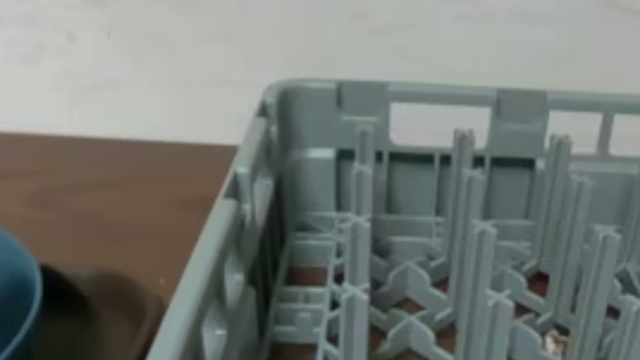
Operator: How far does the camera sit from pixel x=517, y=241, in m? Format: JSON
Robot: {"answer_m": 0.453}
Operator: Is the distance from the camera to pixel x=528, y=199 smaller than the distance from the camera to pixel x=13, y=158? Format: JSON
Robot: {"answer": true}
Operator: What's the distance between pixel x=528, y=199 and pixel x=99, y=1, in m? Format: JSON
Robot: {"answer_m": 0.349}
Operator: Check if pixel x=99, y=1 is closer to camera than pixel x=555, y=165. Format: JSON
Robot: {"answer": false}
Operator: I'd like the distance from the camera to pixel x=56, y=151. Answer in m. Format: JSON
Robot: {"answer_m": 0.621}
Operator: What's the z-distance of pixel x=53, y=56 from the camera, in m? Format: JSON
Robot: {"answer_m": 0.624}
